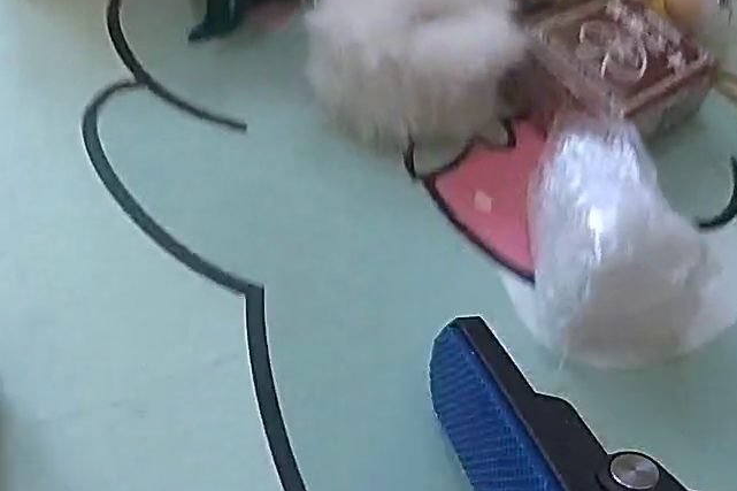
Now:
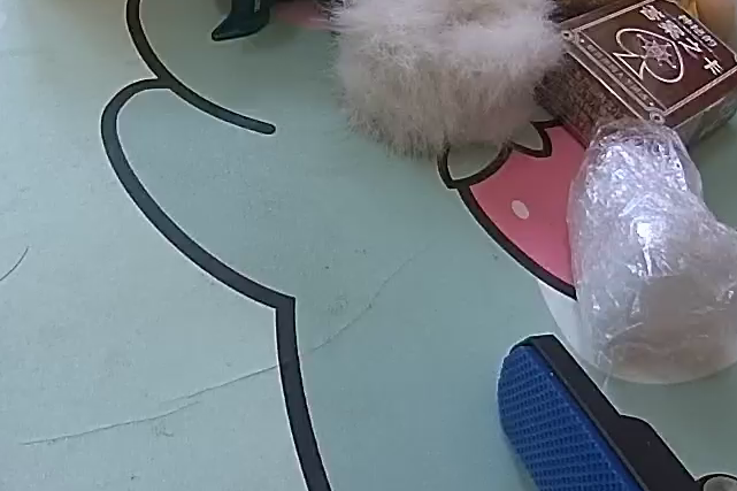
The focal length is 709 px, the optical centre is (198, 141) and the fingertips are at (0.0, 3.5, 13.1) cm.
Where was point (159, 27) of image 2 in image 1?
[138, 29]
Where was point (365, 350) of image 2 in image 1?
[331, 335]
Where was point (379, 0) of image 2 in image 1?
[346, 2]
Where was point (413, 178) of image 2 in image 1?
[380, 172]
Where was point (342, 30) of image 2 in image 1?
[310, 31]
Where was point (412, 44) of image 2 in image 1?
[375, 43]
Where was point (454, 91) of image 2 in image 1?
[416, 88]
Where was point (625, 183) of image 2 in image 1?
[579, 175]
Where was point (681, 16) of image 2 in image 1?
[646, 12]
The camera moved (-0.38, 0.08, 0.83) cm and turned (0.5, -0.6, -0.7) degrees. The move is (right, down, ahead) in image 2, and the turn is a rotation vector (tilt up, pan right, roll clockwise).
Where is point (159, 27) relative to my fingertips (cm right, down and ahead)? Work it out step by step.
Same point in image 1: (138, 29)
Lens distortion: small
With the camera's turn undone = (138, 29) rotated by (-0.5, 0.6, 0.7) degrees = (147, 35)
Shift in x = 147 - 159 = -12 px
Pixels from centre = 147 - 198 = -51 px
Depth = (focal length · move right - pixels from centre · move ahead) / shift = (709 · (-0.38) - (-51) · 0.83) / (-12) = (-269.42 - (-42.33)) / (-12) = -227.09 / (-12) = 18.9 cm
Right of the camera = (x - centre x) · depth / focal length = (159 - 198) · 18.9 / 709 = -1.0 cm
Down from the camera = (y - centre y) · depth / focal length = (27 - 141) · 18.9 / 709 = -3.0 cm
Offset = (right, down, depth) - fingertips = (-1.0, -3.0, 18.9) - (0.0, 3.5, 13.1) = (-1.0, -6.5, 5.8) cm
Is that point where the fingertips would close? no
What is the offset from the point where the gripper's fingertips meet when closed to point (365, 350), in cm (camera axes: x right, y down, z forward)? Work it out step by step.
Same point in image 1: (331, 335)
Lens distortion: too large to triangulate
Estimated depth ≈ 11.9 cm
Right of the camera ≈ 2.9 cm
Down from the camera ≈ 3.7 cm
Offset = (right, down, depth) - fingertips = (2.9, 3.7, 11.9) - (0.0, 3.5, 13.1) = (2.9, 0.2, -1.2) cm
Is that point where the fingertips would close? maybe
